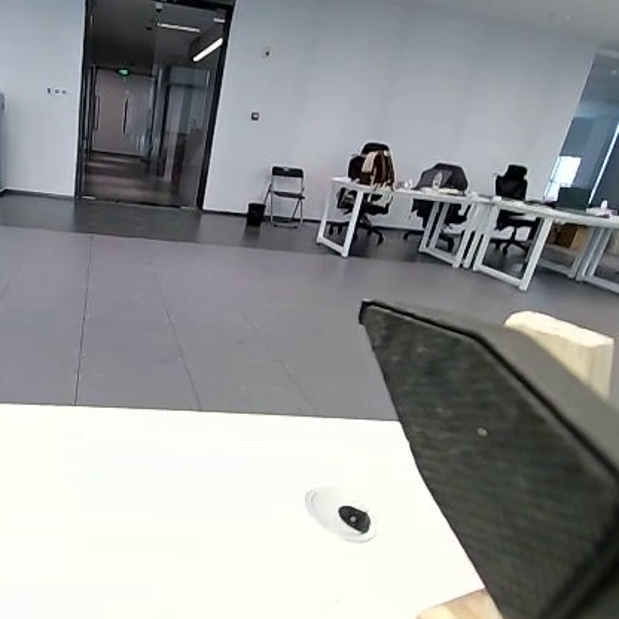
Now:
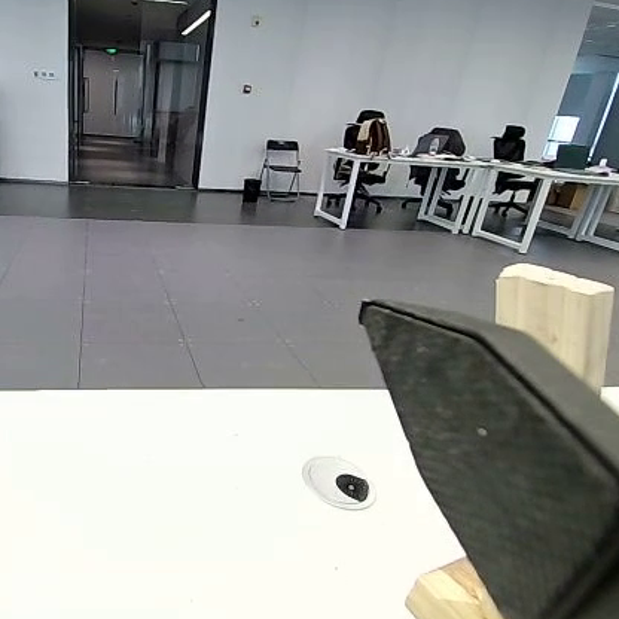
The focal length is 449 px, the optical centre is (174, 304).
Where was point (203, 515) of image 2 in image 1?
[205, 539]
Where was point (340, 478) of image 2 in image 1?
[342, 509]
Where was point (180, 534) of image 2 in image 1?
[183, 558]
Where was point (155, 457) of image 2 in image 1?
[158, 478]
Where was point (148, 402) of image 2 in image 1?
[152, 422]
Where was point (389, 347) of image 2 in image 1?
on the gripper
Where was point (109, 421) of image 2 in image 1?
[113, 439]
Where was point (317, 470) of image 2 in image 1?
[320, 499]
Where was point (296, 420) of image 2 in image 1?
[299, 447]
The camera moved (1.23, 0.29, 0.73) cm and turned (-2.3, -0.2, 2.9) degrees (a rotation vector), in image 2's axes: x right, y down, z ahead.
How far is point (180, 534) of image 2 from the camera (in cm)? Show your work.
Same point in image 1: (183, 558)
Lens distortion: small
Corrected for the turn = (183, 558) rotated by (2.3, 0.2, -2.9) degrees = (196, 534)
Parallax in x = 196 - 180 = 16 px
Pixels from centre = 196 - 174 = 22 px
Depth = (focal length · move right - pixels from centre · move ahead) / parallax = (449 · 1.23 - 22 · 0.73) / 16 = (552.27 - 16.06) / 16 = 536.21 / 16 = 33.5 cm
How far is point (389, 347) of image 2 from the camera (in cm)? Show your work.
Same point in image 1: it moves with the camera, so can't triangulate
Depth by eye ≈ 8.7 cm
